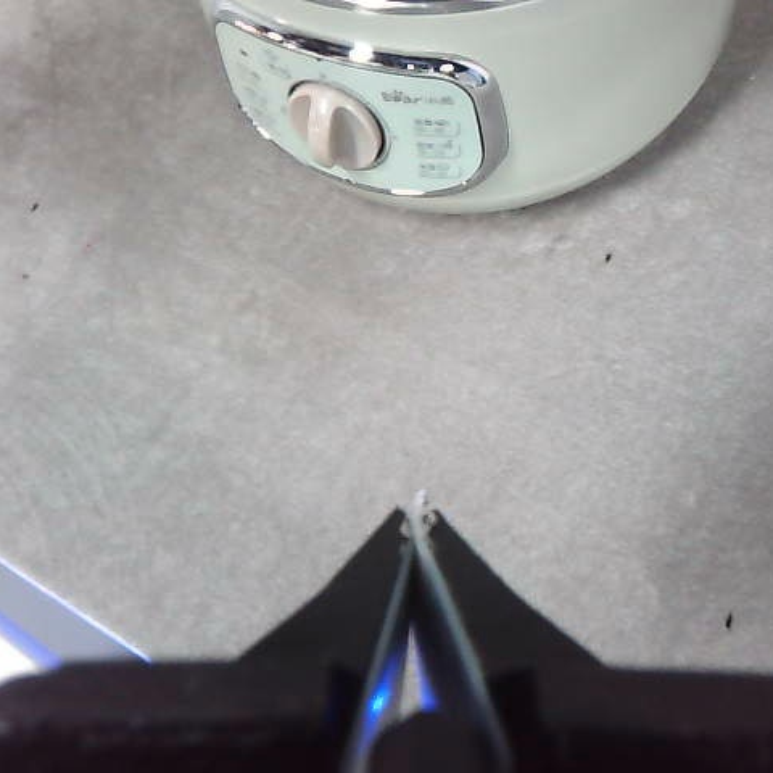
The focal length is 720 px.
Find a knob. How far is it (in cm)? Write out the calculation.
Position in the image: (338, 128)
Endpoints: (310, 82), (362, 168)
Apparent size = √((362 − 310)² + (168 − 82)²) = 100 px
Physical size ≈ 3.9 cm
Distance from the camera = focal length × physical size ÷ apparent size = 720 × 3.9 ÷ 100 = 28.1 cm
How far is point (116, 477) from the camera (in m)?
0.337
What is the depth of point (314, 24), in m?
0.250
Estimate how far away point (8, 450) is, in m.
0.347
